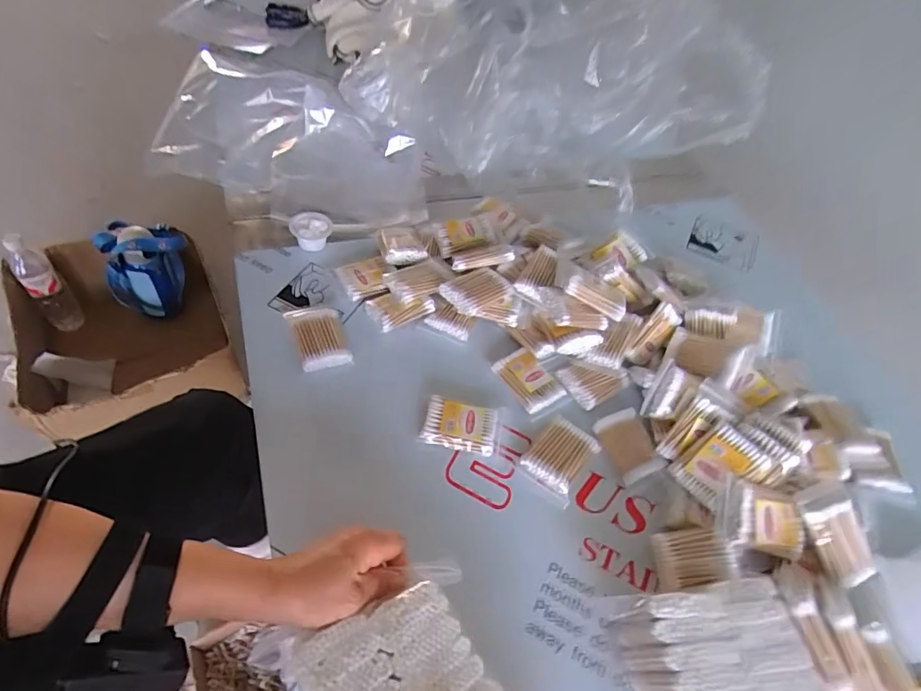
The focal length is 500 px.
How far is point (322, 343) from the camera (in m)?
0.565
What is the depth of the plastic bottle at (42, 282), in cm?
100.3
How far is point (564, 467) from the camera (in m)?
0.512
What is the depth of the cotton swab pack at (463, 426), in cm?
52.7
